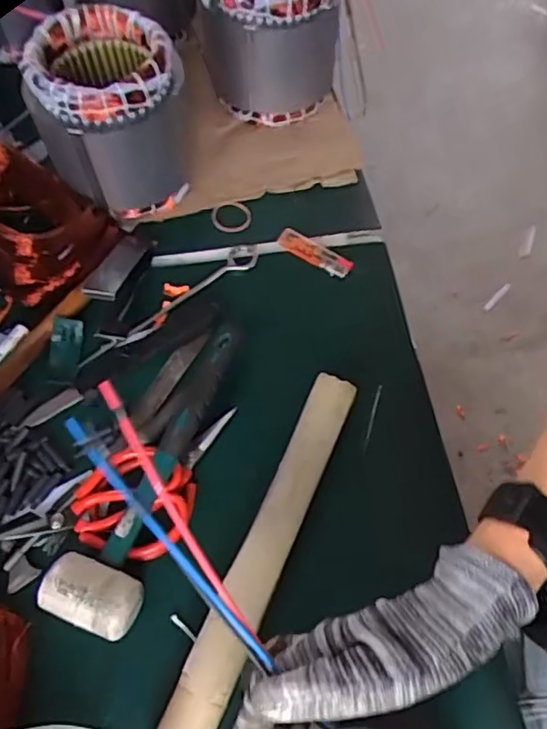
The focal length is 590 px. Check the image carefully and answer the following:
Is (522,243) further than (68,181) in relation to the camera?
Yes

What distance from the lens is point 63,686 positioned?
45.1 centimetres

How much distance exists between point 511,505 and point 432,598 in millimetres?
59

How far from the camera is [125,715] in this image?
1.478 feet

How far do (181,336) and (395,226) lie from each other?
1.054 m

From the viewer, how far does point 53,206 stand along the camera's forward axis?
2.041ft

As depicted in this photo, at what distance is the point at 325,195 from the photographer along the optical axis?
686 millimetres

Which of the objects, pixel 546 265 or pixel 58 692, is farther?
pixel 546 265

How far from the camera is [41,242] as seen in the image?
0.600 metres

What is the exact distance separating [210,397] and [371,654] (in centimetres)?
31.6

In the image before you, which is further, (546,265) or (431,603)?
(546,265)

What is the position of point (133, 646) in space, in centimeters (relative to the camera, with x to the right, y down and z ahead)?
(-11.1, 22.4, 46.7)

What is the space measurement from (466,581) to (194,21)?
0.759 metres

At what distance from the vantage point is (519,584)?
0.892 ft

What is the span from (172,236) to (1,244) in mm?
174

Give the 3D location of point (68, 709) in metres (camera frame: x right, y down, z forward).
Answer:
(-0.156, 0.262, 0.445)

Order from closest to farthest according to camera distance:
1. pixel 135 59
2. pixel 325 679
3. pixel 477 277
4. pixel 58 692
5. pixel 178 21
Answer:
pixel 325 679
pixel 58 692
pixel 135 59
pixel 178 21
pixel 477 277

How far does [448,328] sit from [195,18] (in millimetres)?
947

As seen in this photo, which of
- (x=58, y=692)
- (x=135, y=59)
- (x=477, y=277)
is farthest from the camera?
(x=477, y=277)

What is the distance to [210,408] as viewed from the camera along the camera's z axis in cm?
55.1

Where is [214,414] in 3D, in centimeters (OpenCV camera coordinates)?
(-5.5, 4.7, 55.6)

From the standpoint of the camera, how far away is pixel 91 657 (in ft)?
1.511

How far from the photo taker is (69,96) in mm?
544
